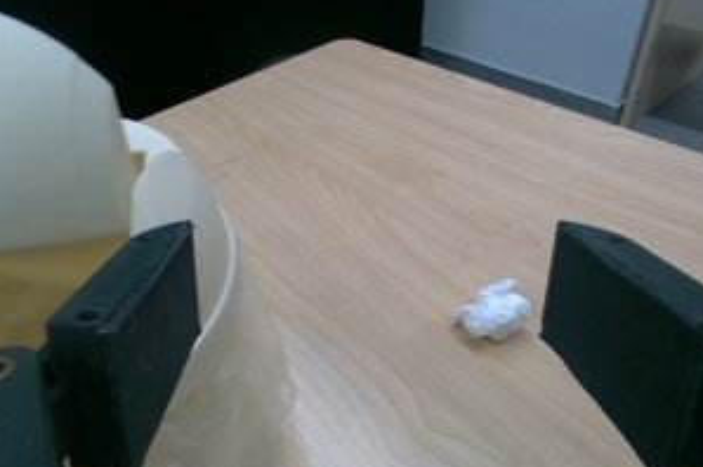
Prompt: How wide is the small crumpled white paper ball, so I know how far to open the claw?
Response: 3.6 cm

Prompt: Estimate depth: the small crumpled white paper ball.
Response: 29.1 cm

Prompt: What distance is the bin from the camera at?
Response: 16.8 cm

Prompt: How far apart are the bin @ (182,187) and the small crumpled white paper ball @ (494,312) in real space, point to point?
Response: 19.8 cm

